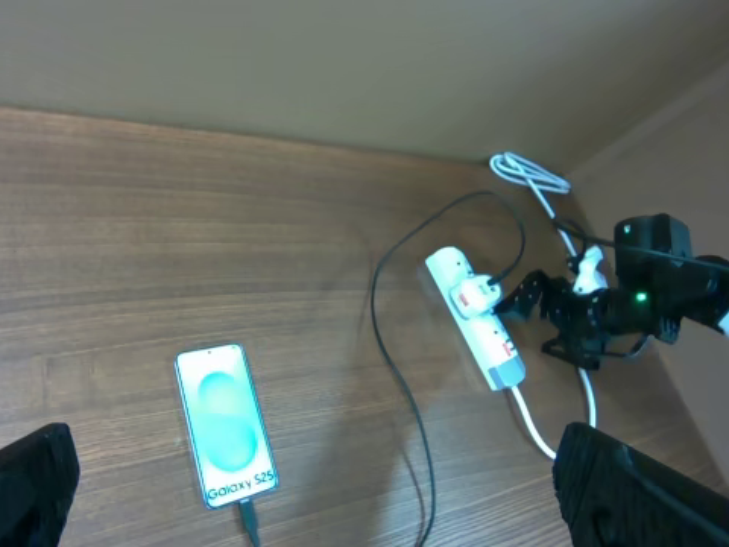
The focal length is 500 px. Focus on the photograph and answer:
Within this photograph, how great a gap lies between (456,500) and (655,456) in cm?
40.6

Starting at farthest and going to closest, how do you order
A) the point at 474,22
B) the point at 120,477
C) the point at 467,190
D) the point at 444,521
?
the point at 467,190
the point at 474,22
the point at 444,521
the point at 120,477

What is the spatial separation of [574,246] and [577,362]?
0.340 meters

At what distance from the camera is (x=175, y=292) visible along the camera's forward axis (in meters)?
0.500

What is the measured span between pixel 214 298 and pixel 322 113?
0.305m

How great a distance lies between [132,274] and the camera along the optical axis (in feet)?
1.591

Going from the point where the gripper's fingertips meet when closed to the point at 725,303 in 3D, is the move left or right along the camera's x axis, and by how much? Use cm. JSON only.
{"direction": "right", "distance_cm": 33.8}

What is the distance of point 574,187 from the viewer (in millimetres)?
1046

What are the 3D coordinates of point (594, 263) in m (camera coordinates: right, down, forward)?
(0.296, -0.013, 0.664)

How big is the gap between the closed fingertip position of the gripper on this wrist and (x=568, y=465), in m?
0.048

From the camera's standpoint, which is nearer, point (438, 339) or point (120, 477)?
point (120, 477)

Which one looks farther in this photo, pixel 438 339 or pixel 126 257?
pixel 438 339

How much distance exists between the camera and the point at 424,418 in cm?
59.3

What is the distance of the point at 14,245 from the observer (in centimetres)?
43.5

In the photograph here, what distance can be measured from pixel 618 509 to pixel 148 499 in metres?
0.420

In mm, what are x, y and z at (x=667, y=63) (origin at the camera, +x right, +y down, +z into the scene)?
(468, -327, 804)

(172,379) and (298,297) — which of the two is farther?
(298,297)

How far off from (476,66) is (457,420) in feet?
1.525

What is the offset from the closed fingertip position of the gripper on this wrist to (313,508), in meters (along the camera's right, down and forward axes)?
(-0.040, 0.194, 0.379)

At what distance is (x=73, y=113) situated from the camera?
1.745 ft

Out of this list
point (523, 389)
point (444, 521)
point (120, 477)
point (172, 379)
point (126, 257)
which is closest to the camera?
point (120, 477)

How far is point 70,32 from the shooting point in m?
0.449

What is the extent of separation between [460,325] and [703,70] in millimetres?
601

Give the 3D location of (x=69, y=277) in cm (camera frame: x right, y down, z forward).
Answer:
(-28.5, 0.4, 45.0)

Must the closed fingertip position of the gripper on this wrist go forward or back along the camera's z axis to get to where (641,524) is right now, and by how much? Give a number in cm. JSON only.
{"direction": "back", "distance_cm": 1.8}

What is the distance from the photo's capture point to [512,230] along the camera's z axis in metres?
0.875

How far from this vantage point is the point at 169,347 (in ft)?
1.544
